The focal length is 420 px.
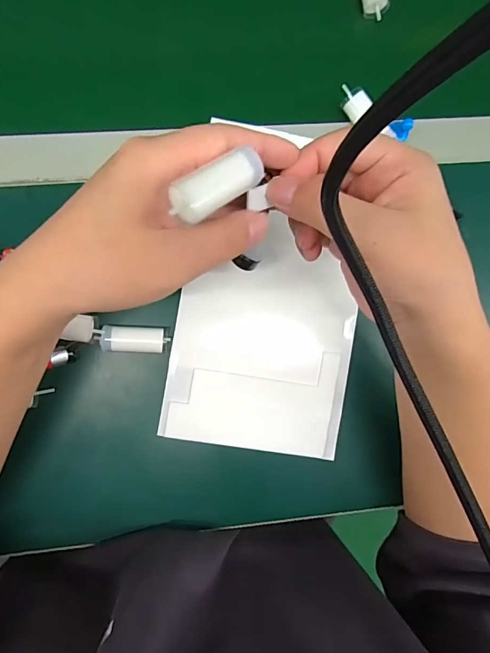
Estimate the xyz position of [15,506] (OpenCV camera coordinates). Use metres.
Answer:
(-0.178, 0.139, 0.313)

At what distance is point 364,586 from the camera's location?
1.017 feet

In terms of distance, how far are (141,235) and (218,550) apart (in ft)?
0.810

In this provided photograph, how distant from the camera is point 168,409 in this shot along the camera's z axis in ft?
1.107

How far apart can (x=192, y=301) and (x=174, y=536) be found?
0.609ft

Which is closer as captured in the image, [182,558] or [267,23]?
[182,558]

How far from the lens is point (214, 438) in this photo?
34.8cm

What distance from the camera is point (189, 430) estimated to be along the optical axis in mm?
342

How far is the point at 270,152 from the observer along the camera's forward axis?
221 mm

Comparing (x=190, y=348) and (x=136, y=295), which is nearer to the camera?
(x=136, y=295)

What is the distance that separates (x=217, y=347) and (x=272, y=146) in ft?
0.567

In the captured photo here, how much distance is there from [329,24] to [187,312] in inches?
12.95

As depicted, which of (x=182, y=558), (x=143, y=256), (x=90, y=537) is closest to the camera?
(x=143, y=256)

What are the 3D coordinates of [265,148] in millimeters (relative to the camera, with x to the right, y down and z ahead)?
(10, -93, 220)

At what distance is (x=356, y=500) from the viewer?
0.353 metres

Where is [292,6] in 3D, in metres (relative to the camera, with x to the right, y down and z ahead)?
(0.047, -0.322, 0.420)

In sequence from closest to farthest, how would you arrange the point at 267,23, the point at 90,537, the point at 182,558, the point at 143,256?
the point at 143,256 → the point at 182,558 → the point at 90,537 → the point at 267,23

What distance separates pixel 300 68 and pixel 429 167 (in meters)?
0.296

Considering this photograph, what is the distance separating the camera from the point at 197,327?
0.343 m

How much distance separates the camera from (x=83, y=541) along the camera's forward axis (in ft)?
1.088

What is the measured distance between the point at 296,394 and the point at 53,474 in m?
0.208

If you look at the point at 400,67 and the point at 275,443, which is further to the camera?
the point at 400,67

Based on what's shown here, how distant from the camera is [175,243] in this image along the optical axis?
0.199 metres
